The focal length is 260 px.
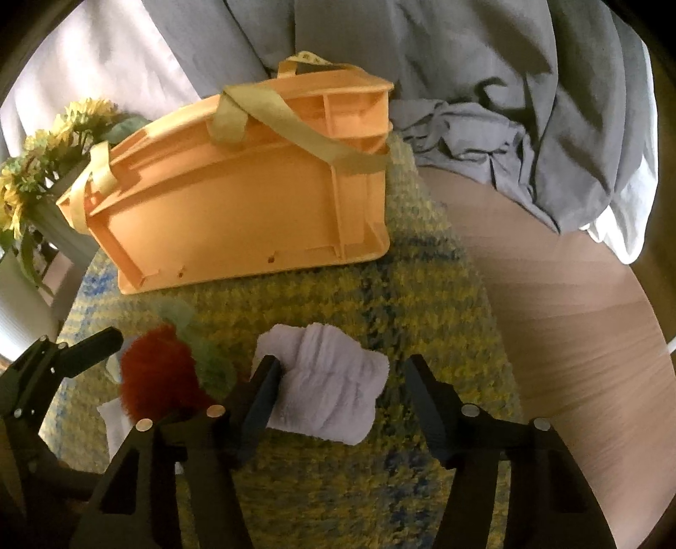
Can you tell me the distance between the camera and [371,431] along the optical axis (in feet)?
0.45

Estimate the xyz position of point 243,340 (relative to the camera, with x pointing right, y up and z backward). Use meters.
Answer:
(-0.073, -0.037, -0.182)

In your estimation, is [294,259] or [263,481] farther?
[294,259]

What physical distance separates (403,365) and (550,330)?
5.42 inches

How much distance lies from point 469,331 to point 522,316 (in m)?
0.06

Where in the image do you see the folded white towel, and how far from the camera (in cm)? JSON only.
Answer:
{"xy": [330, 380], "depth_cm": 11.2}

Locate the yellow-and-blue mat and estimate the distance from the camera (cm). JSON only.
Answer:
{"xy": [423, 304], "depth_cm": 18.8}

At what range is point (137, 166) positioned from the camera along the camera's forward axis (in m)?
0.12

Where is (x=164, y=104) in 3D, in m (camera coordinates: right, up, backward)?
(-0.288, 0.302, -0.267)

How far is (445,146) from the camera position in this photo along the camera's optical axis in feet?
1.03

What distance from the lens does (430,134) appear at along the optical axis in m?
0.32

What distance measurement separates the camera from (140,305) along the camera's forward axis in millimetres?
209

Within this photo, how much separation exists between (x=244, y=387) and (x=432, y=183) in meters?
0.32

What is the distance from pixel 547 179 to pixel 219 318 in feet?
1.32

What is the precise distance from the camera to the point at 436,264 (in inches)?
8.32

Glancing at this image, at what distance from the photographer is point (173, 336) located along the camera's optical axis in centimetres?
12.0

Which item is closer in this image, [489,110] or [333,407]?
[333,407]

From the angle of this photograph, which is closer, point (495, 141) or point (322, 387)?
point (322, 387)

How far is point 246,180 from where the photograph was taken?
153 mm
